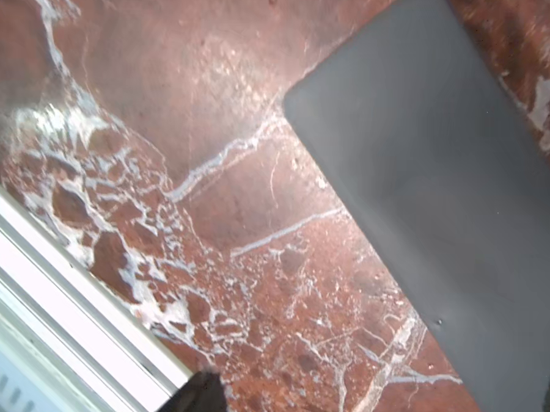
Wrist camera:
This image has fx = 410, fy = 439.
Relative to the pencil case at 476,198, how far back does pixel 307,52 sit, in millimetres? Just the number.
38
In the actual world, pixel 296,122 is how far from pixel 198,402, in millimetres? Just the number.
87
Of pixel 284,140 and pixel 296,122, is the latter farther from the camera? Write 1 for yes and 0 for no.
0
